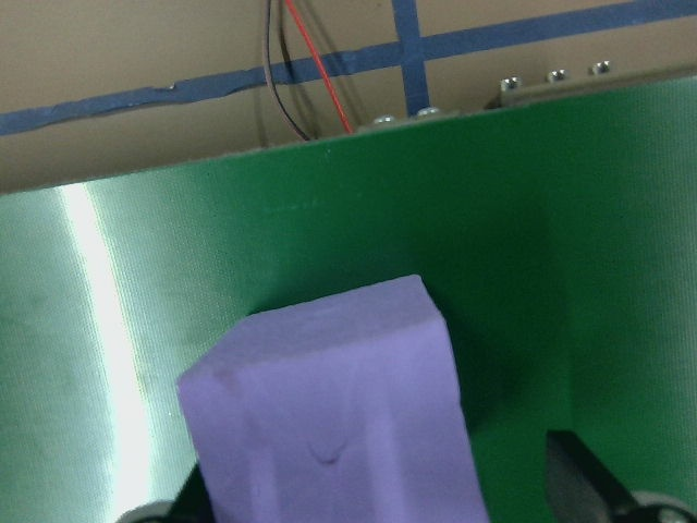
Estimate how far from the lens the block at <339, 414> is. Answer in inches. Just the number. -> 4.5
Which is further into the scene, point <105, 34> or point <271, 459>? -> point <105, 34>
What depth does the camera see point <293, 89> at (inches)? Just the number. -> 8.9
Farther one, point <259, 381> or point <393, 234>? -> point <393, 234>
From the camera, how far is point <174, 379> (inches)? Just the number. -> 6.7
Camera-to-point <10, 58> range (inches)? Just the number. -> 9.0
